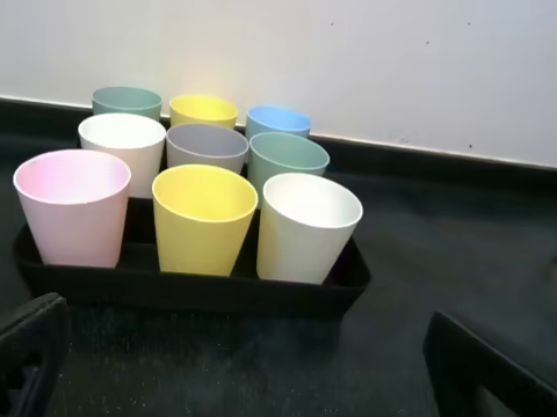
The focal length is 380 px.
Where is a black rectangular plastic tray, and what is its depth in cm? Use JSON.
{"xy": [201, 293], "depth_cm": 27.0}
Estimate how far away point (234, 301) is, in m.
0.277
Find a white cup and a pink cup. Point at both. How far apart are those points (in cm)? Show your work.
White cup: pixel (309, 226), depth ≈ 25.1 cm
Pink cup: pixel (73, 207), depth ≈ 23.6 cm
Offset across the image ≈ 15.2 cm
Depth offset = 25.1 - 23.6 = 1.5 cm
Distance = sqrt(offset across the image^2 + depth offset^2) = sqrt(15.2^2 + 1.5^2) = 15.3 cm
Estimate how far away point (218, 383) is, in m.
0.241
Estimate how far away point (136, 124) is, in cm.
35.7
